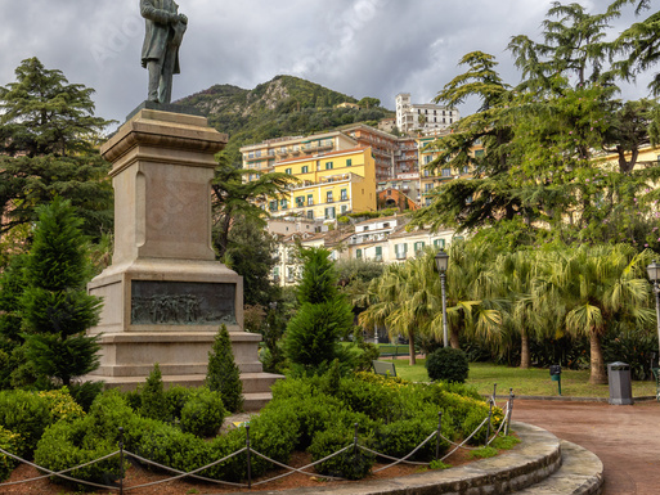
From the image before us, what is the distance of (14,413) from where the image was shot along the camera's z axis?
696 centimetres

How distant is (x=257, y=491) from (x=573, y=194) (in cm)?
2808

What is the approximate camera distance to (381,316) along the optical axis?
2992 centimetres

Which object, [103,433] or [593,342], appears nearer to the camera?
[103,433]

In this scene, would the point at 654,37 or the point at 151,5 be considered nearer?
the point at 151,5

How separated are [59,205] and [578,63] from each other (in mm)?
29223

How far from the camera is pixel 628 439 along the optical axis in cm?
1297

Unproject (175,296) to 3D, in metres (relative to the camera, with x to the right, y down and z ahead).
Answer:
(-2.45, 0.78, 10.76)

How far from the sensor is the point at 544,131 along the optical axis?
32.4 metres

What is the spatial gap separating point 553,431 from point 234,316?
6705 mm

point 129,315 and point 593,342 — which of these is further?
point 593,342

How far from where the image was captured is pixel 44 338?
870cm

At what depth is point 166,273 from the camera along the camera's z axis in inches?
421

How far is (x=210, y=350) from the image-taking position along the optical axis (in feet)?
35.0

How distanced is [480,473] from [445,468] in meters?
0.45

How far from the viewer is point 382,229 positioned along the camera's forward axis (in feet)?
257

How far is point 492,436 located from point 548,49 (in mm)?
28316

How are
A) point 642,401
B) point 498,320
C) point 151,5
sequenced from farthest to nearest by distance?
point 498,320 → point 642,401 → point 151,5

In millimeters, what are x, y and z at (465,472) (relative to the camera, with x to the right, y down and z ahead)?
(1347, 2306, 7343)

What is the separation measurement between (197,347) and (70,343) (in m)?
2.28

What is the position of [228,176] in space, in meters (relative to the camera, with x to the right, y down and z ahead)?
(-4.40, -3.01, 29.39)

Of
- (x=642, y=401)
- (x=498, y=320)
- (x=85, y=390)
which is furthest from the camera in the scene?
(x=498, y=320)

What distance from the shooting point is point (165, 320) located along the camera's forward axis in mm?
10610
